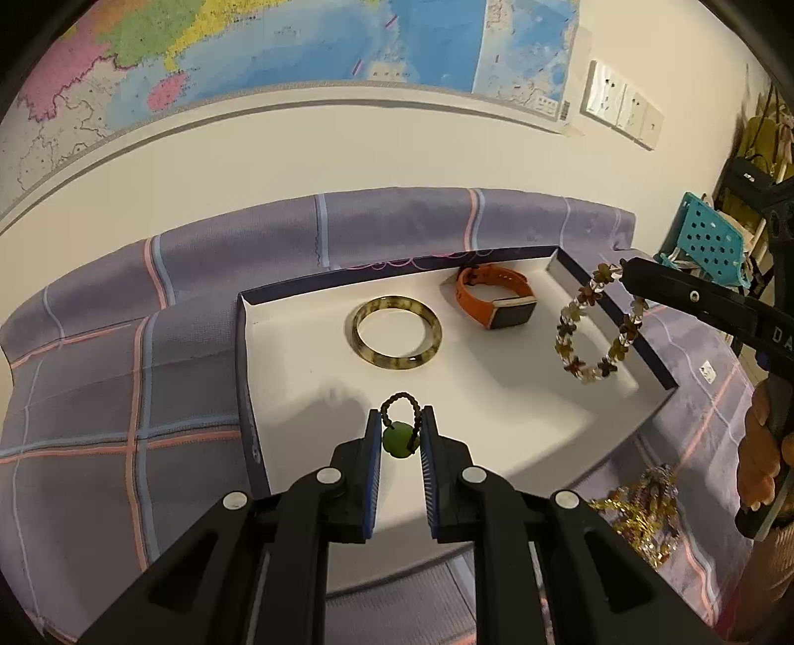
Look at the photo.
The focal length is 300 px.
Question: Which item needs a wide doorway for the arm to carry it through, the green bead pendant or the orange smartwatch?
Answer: the orange smartwatch

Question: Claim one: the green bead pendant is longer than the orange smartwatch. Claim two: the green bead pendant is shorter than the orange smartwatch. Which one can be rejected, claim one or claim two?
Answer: claim one

